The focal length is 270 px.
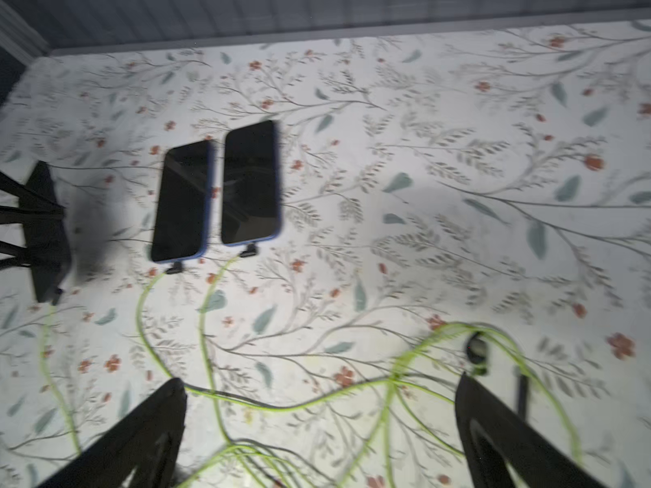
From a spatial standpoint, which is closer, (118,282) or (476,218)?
(476,218)

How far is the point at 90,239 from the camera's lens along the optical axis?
13.85 inches

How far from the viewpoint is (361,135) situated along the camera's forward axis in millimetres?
315

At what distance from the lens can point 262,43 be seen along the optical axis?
40.5 centimetres

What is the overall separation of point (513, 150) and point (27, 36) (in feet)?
2.878

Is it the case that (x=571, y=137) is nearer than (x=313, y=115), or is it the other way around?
(x=571, y=137)

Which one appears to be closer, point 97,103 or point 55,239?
point 55,239

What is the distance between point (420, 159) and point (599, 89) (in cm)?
18.4

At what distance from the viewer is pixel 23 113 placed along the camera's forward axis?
1.587 feet

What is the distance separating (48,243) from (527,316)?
47.1cm

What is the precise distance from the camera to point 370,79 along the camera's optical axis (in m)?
0.339

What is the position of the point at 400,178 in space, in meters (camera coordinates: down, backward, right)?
(-0.065, -0.288, 0.079)

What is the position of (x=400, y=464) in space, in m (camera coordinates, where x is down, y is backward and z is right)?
(0.156, -0.210, 0.057)

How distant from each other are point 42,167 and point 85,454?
40.0cm

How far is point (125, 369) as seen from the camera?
0.282m

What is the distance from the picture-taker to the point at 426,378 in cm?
22.5

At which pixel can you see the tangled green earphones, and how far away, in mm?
(393, 375), 230 mm

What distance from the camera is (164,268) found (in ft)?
1.025
